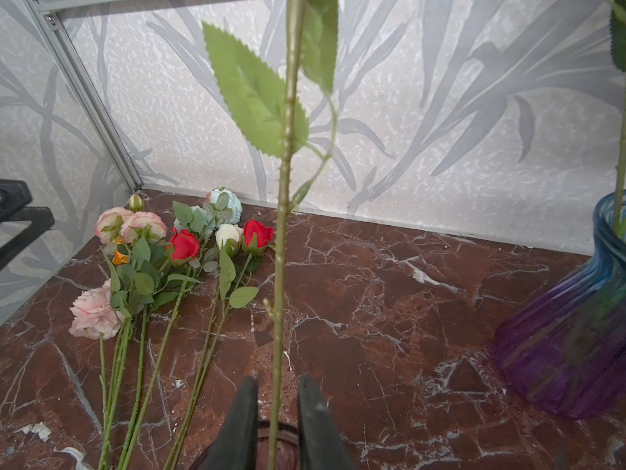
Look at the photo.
**Question:** If the only one of the leaf located at <244, 294> and the vase located at <579, 344> left unmoved is the one nearest the lens, is the leaf located at <244, 294> left unmoved?
**Answer:** No.

**Question:** Along the camera's left-right direction, which way would the long stem located at <294, 24> have to move to get farther from the vase located at <579, 344>: right or left?
**Answer:** Left.

**Question:** If each object's y is its pixel distance from the top edge of the image, which is farther from zero, the vase located at <579, 344> or the long stem located at <294, 24>?
**Answer:** The vase.

**Question:** In a mirror-image copy of this picture, where would the vase located at <579, 344> be relative to the leaf located at <244, 294>: right or left?
**Answer:** Left.

**Question:** If they were exactly equal in size, which would fill less of the frame: the long stem located at <294, 24> or the leaf located at <244, 294>?
**Answer:** The leaf.

